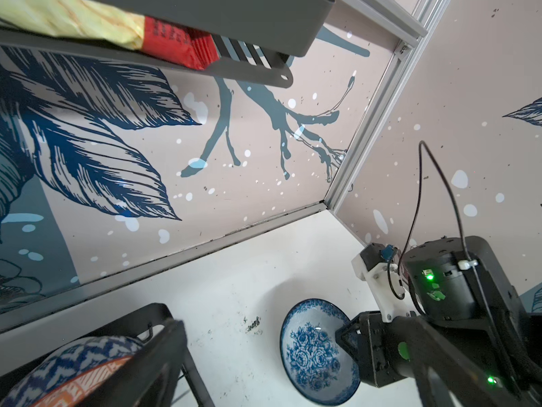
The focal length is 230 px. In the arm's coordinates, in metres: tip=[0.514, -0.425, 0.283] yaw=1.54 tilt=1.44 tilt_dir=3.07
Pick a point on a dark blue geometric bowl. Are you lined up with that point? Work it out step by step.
Dark blue geometric bowl: pixel (76, 355)
Spot straight below the gripper: below the picture
Gap right in the picture ≈ -0.129 m
Gap up in the picture ≈ 0.036 m
Picture right, in the arm's axes = (cos(yaw), sin(yaw)) = (cos(1.54), sin(1.54)) = (0.031, 1.000)
Picture up, in the arm's axes = (-sin(yaw), cos(yaw)) = (-1.000, 0.031)
Move = gap right · picture right + gap up · picture up = -0.129 · (0.031, 1.000) + 0.036 · (-1.000, 0.031) = (-0.040, -0.128) m
Target = tip + move = (0.514, -0.425) + (-0.040, -0.128) = (0.474, -0.553) m
Length of the move = √((-0.040)² + (-0.128)²) = 0.134 m
Lined up (within 0.02 m)? 0.134 ≥ 0.02, so no
